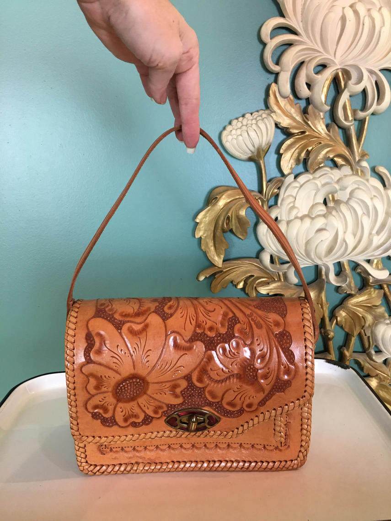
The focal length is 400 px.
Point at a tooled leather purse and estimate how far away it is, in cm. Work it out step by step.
Location: (190, 374)
Opposite edges: (67, 387), (313, 364)
Size in the image = √((313 - 67)² + (387 - 364)²) = 247 px
Real size ≈ 21.4 cm
Distance from the camera = focal length · real size / size in the image = 400 · 21.4 / 247 = 34.7 cm
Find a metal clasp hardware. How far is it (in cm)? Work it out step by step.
Location: (192, 420)
Opposite edges: (164, 420), (219, 419)
Size in the image = √((219 - 164)² + (420 - 419)²) = 55 px
Real size ≈ 4.8 cm
Distance from the camera = focal length · real size / size in the image = 400 · 4.8 / 55 = 34.9 cm
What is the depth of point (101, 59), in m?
0.467
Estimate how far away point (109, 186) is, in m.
0.497
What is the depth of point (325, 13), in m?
0.467
